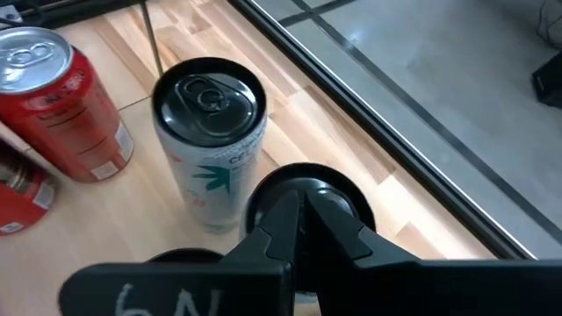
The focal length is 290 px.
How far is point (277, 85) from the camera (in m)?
0.413
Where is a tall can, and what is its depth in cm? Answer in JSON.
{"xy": [59, 112], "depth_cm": 17.7}
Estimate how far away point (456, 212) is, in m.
0.350
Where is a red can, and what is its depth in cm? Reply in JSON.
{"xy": [26, 181], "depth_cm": 20.8}
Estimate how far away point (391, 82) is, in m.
1.685
